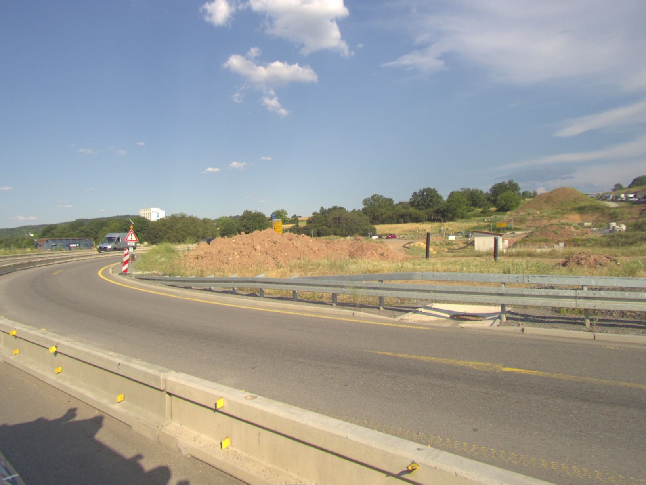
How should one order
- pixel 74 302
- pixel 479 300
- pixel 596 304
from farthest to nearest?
pixel 74 302, pixel 479 300, pixel 596 304

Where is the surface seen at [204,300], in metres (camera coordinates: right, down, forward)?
(-3.60, 1.69, 12.06)

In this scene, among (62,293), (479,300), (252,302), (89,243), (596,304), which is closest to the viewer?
(596,304)

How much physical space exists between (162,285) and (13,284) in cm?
784

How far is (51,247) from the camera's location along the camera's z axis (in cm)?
4808

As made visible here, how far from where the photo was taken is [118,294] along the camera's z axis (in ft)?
44.5

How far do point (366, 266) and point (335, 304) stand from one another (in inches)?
599

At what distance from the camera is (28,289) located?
15.2 m

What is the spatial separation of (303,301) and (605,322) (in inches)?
266

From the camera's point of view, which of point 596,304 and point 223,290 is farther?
point 223,290

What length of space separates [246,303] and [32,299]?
7.06 meters

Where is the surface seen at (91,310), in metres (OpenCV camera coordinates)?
(-5.91, 1.69, 9.95)

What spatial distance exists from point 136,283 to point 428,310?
41.9 ft

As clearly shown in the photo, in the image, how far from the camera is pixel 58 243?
1928 inches

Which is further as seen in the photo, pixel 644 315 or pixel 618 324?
pixel 644 315

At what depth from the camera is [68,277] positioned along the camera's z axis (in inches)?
837

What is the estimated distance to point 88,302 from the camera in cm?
1134

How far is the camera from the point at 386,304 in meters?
11.4

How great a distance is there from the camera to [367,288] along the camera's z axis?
939cm

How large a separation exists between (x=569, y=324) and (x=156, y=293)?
11909 mm

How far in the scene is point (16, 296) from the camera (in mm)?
12786

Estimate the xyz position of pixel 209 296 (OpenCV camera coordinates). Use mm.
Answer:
(-3477, 1591, 12104)

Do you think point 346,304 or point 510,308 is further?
point 346,304
